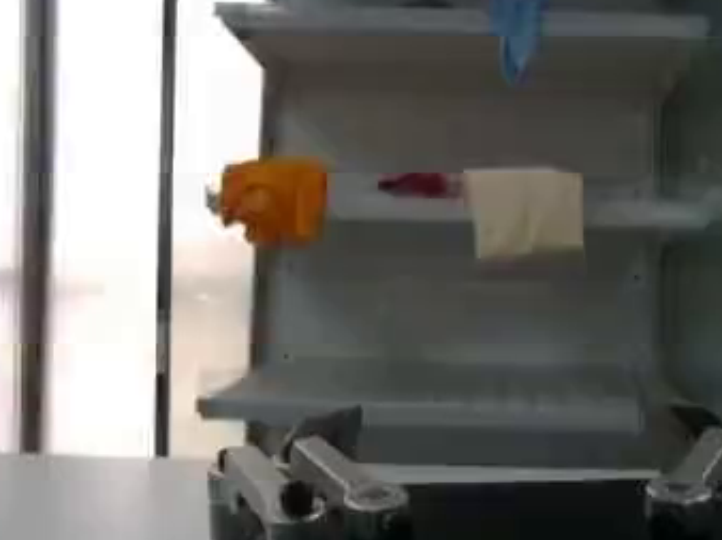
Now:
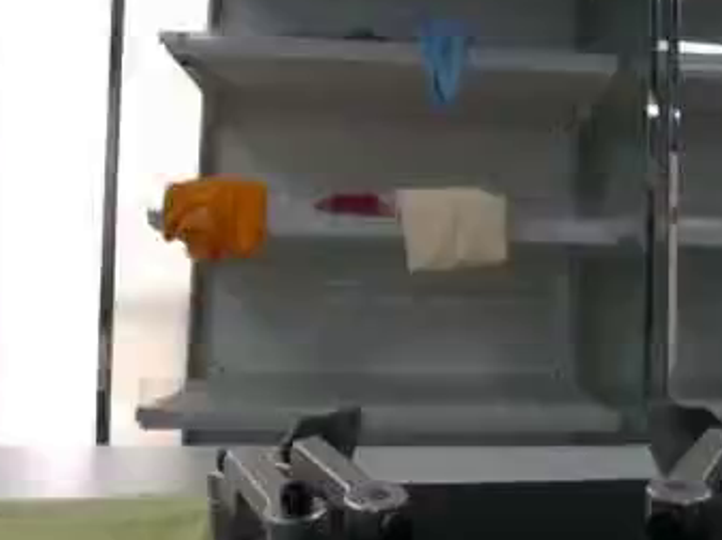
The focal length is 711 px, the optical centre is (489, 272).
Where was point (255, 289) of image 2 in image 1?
[318, 273]
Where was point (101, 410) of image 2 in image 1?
[161, 395]
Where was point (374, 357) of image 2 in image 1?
[442, 345]
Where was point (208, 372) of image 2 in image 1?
[271, 359]
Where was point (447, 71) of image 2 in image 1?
[520, 39]
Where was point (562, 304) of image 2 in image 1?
[642, 291]
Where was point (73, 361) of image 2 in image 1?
[142, 343]
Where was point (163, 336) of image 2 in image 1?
[225, 319]
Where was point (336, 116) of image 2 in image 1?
[402, 90]
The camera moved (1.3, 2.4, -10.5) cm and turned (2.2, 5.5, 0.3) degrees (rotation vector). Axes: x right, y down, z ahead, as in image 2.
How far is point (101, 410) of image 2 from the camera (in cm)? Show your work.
In image 1: (161, 395)
Lens distortion: small
With the camera's turn undone = (161, 395) rotated by (-2.2, -5.5, -0.3) degrees = (72, 432)
Parallax in x = 72 - 101 = -29 px
Pixels from centre = 72 - 489 = -417 px
Depth = (focal length · move right - pixels from centre · move ahead) / parallax = (711 · 1.3 - (-417) · (-10.5)) / (-29) = (924.3 - 4378.5) / (-29) = -3454.2 / (-29) = 119.1 cm
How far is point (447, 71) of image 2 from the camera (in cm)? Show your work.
In image 1: (520, 39)
Lens distortion: small
With the camera's turn undone = (520, 39) rotated by (-2.2, -5.5, -0.3) degrees = (451, 69)
Parallax in x = 451 - 447 = 4 px, too small to triangulate
Depth ≈ 135.7 cm
